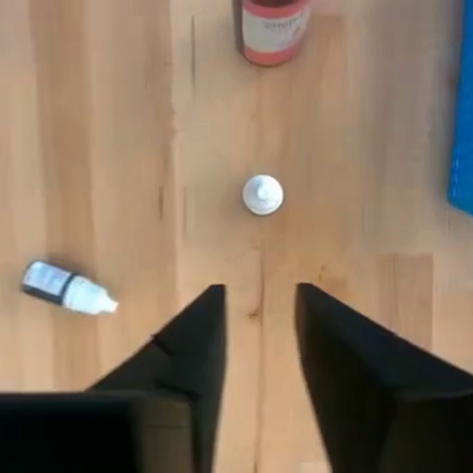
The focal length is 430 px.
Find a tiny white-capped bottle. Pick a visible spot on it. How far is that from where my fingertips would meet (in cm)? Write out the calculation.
Where the fingertips would meet: pixel (270, 309), depth: about 10.9 cm
Tiny white-capped bottle: pixel (262, 197), depth: about 22.3 cm
Forward = object depth - fingertip depth = 22.3 - 10.9 = 11.4 cm
Right of the fingertips: about 0.7 cm
Down from the fingertips: about -3.8 cm
Straight-line distance = sqrt(forward^2 + right^2 + down^2) = sqrt(11.4^2 + 0.7^2 + (-3.8)^2) = 12.0 cm
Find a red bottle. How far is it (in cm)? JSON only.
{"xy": [272, 30], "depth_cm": 17.5}
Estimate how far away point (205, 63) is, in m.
0.22
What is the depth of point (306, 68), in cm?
21.9
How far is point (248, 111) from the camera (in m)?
0.22
